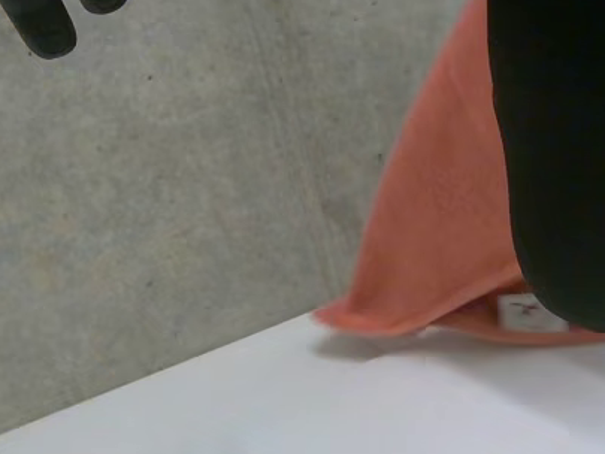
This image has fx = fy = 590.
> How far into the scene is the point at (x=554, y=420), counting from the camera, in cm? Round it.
41 centimetres
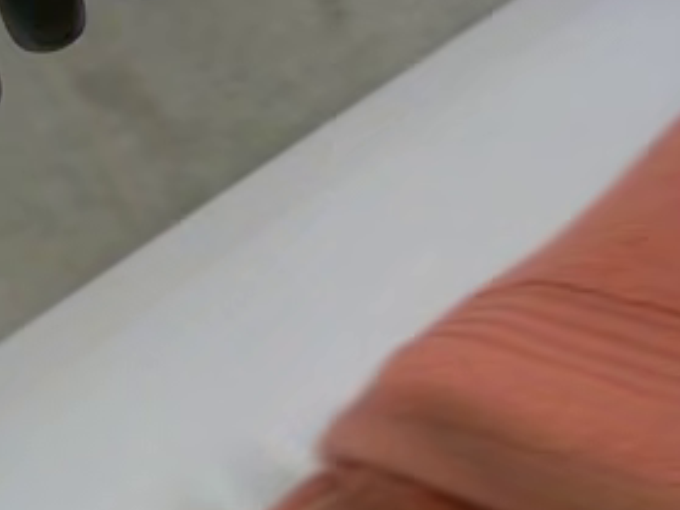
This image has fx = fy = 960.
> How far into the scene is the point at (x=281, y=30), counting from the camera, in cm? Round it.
74 centimetres
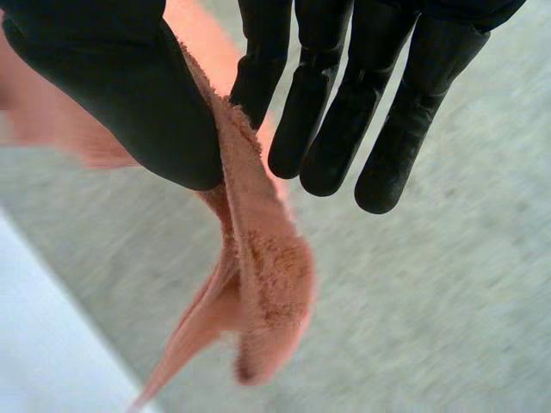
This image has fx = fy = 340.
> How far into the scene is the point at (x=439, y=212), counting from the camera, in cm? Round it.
55 centimetres
